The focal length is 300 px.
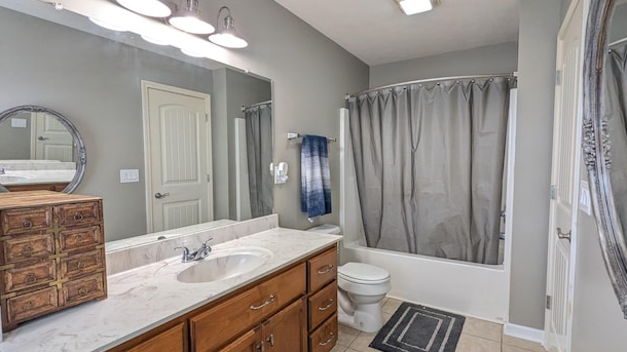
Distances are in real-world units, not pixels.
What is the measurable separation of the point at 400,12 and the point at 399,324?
243cm

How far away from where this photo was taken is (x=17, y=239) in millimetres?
891

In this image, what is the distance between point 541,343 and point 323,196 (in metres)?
1.89

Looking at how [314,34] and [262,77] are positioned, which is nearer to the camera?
[262,77]

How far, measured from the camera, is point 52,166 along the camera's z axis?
1213 millimetres

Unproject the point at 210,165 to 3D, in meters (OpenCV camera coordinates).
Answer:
(-0.60, -0.06, 1.79)

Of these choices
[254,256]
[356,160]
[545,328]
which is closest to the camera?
[254,256]

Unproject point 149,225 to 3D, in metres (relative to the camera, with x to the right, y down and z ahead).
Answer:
(-0.81, 0.24, 1.51)

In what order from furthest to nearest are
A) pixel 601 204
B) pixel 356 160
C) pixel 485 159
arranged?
1. pixel 356 160
2. pixel 485 159
3. pixel 601 204

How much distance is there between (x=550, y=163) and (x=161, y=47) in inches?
99.1

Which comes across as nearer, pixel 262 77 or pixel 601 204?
pixel 601 204

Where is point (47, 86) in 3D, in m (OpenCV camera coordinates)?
(-1.01, -0.34, 1.18)

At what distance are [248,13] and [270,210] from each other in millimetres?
1347

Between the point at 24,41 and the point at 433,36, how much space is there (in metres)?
2.81

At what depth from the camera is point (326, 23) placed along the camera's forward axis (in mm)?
2538

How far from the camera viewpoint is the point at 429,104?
283 centimetres

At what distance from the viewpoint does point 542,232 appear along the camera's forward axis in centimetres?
212

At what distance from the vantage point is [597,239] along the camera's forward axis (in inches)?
39.1

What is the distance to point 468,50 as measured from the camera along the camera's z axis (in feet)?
10.2

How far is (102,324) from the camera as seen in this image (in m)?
0.92

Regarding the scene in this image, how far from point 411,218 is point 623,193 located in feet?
7.38

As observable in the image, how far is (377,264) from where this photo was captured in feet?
9.59
